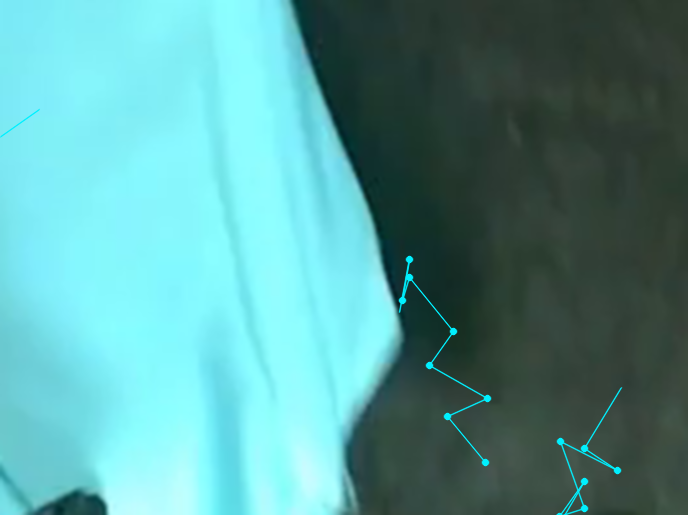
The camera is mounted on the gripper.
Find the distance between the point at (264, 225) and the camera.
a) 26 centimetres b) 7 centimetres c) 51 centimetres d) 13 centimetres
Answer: d) 13 centimetres
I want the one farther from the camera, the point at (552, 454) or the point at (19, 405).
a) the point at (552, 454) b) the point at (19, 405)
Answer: a) the point at (552, 454)
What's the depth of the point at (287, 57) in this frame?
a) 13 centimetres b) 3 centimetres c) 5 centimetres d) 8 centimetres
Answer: a) 13 centimetres
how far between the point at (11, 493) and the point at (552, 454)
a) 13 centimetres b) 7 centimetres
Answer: b) 7 centimetres
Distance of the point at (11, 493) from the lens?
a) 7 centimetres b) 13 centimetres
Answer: b) 13 centimetres
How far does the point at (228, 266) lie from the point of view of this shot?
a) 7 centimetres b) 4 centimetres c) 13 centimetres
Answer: c) 13 centimetres
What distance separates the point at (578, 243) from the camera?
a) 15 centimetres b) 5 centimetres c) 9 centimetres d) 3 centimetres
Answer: a) 15 centimetres
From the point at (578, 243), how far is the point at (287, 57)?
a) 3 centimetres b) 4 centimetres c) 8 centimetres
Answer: b) 4 centimetres
